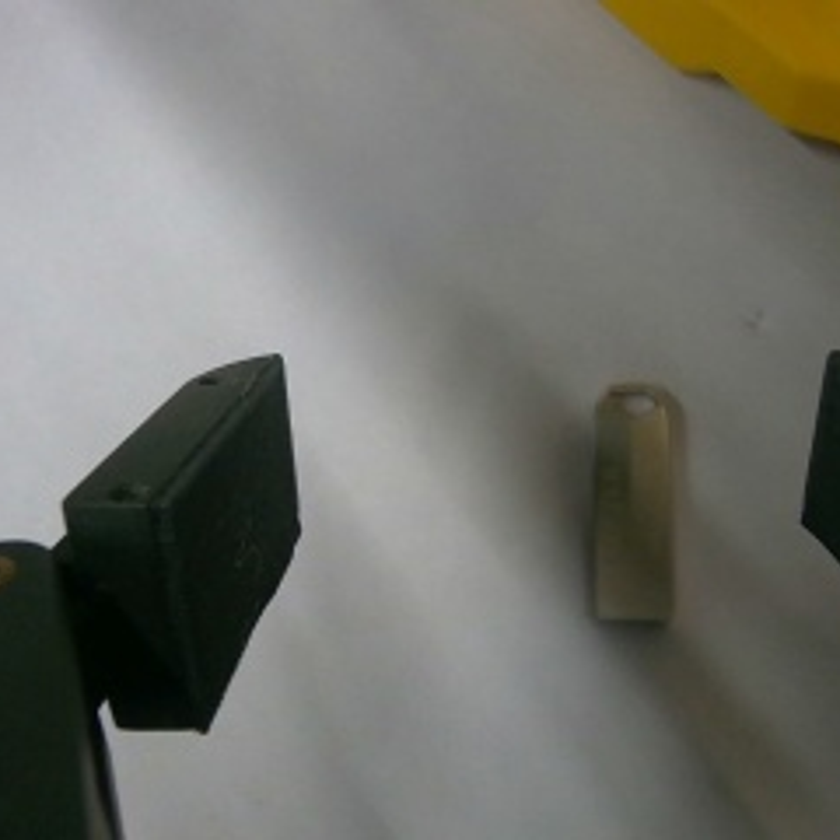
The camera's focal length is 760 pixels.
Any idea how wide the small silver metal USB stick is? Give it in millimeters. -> 13 millimetres.
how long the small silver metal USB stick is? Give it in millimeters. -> 39 millimetres.
